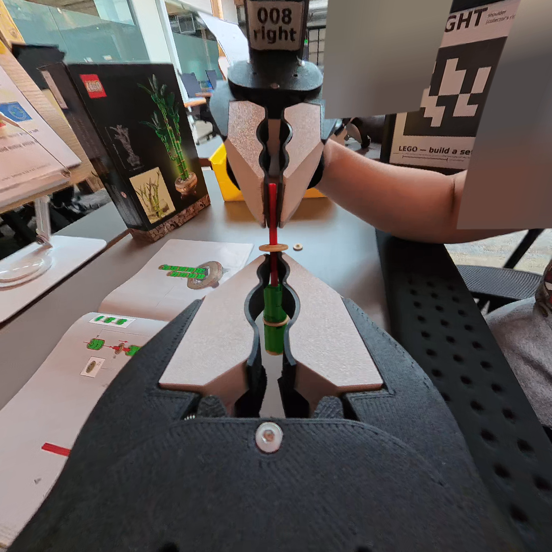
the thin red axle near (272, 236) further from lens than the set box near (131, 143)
No.
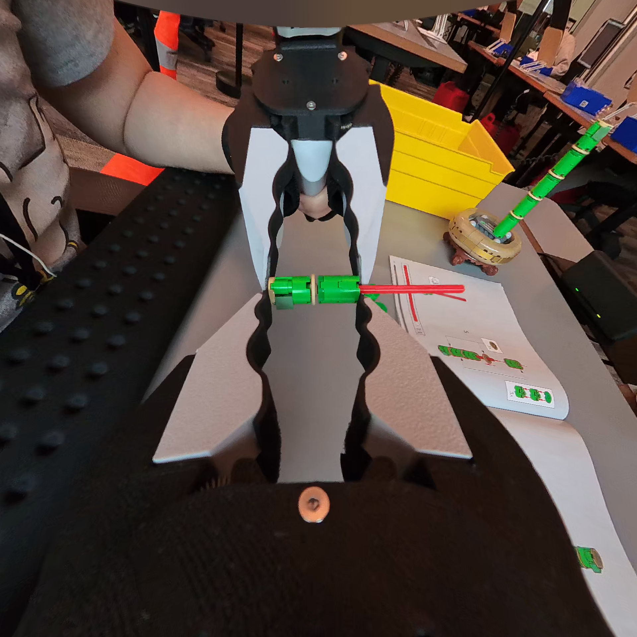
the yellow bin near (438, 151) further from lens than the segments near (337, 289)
Yes.
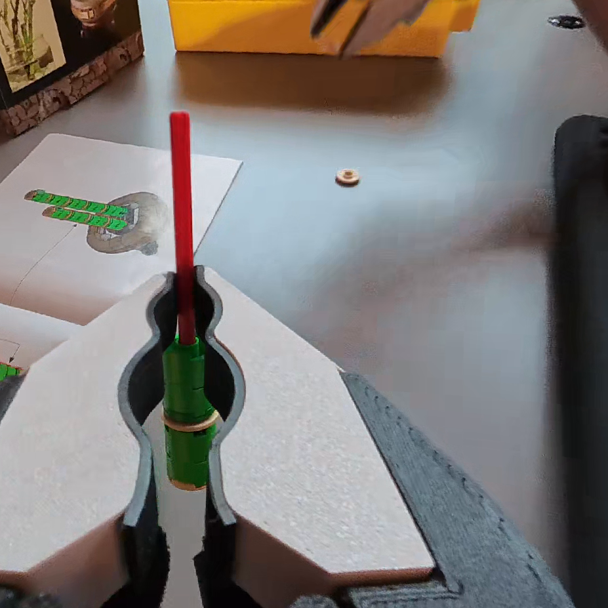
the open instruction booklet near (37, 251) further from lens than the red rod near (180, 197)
Yes.
